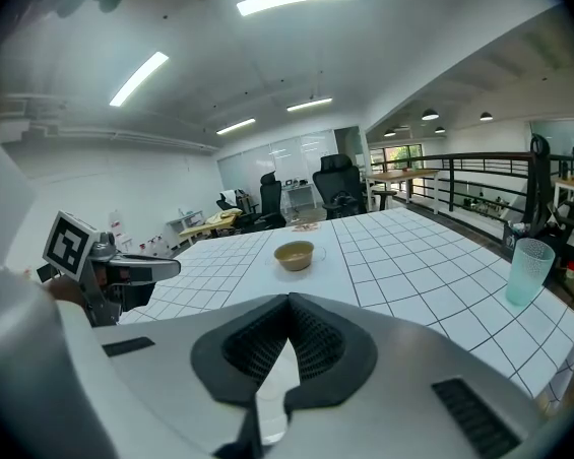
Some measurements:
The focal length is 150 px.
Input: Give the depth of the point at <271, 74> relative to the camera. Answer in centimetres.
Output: About 280.5 centimetres
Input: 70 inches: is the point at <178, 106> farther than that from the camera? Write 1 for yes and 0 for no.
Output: 1
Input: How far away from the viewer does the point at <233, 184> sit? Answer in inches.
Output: About 217.5 inches
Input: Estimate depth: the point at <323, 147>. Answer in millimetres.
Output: About 4609 millimetres
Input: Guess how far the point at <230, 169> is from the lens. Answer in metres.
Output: About 5.352 metres
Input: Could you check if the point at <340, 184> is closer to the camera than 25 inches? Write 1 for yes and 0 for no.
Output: 0
